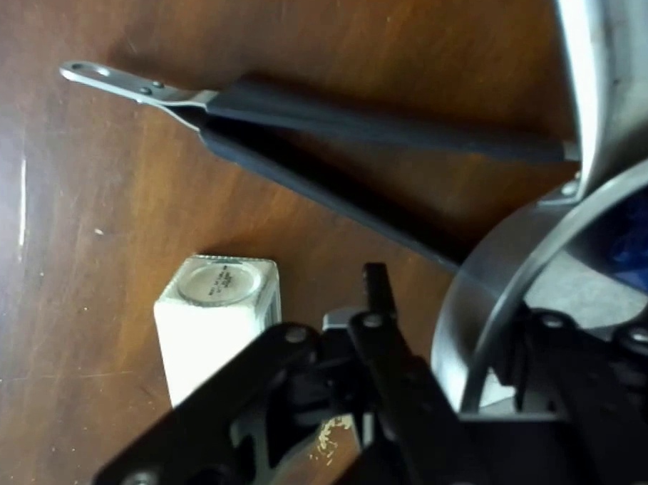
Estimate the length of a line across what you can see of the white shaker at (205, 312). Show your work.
Real size ≈ 5.6 cm
Edges: (160, 349), (270, 260)
Apparent size = √((270 − 160)² + (349 − 260)²) = 141 px
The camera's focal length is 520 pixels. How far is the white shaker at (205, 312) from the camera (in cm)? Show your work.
Distance from the camera = focal length × real size / apparent size = 520 × 5.6 / 141 = 20.7 cm
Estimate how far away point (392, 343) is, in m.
0.12
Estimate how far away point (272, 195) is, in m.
0.21
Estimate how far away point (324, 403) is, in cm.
12.1
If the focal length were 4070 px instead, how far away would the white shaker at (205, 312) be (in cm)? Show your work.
Distance from the camera = focal length × real size / apparent size = 4070 × 5.6 / 141 = 161.6 cm
